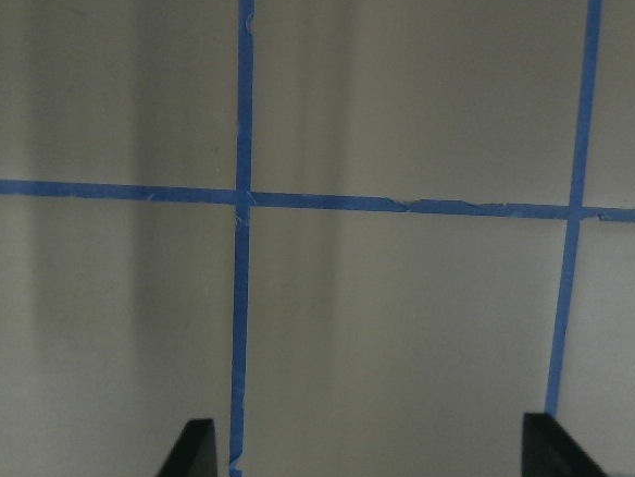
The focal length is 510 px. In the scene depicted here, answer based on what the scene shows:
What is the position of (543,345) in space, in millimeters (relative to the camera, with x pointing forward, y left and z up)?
(379, -171, -81)

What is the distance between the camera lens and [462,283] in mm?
369

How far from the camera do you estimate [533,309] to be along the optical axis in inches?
14.72

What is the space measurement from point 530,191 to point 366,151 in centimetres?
12.1

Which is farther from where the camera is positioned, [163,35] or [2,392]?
[2,392]

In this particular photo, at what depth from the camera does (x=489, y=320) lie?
0.374 m

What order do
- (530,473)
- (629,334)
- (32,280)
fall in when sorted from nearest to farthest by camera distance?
(530,473), (32,280), (629,334)

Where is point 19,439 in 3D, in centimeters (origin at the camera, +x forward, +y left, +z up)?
(37.5, 22.1, -14.8)

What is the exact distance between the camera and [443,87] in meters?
0.346

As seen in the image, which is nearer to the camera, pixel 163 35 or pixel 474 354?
pixel 163 35

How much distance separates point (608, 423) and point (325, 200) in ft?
0.934

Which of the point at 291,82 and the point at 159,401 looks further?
the point at 159,401

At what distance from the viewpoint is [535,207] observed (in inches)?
14.24

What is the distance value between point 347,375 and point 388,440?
0.207 ft

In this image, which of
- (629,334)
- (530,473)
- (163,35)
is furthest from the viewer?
(629,334)

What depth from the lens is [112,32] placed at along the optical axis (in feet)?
1.094

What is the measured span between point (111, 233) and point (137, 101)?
9.1cm

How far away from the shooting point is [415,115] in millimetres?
348

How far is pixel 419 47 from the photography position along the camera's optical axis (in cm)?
34.1

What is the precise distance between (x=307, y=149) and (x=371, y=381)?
0.177 metres

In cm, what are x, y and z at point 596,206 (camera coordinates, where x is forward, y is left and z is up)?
(36.3, -20.3, 2.3)

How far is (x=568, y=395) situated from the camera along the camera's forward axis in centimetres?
38.6
